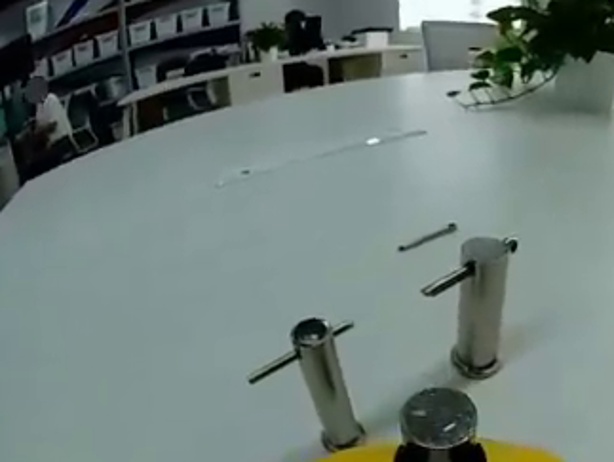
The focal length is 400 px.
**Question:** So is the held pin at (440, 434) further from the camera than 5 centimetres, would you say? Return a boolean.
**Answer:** true

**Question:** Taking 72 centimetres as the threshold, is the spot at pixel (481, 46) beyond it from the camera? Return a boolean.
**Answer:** true

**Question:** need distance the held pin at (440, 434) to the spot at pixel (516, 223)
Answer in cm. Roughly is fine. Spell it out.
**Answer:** twenty-four centimetres

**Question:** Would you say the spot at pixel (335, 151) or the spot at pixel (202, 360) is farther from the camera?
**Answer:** the spot at pixel (335, 151)

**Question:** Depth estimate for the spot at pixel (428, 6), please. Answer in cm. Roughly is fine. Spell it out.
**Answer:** three hundred forty-three centimetres

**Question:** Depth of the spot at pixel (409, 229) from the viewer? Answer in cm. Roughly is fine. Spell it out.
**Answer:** thirty centimetres

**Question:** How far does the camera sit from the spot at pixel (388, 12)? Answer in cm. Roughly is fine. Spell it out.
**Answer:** four hundred one centimetres

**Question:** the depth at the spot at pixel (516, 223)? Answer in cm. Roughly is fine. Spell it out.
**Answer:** twenty-eight centimetres

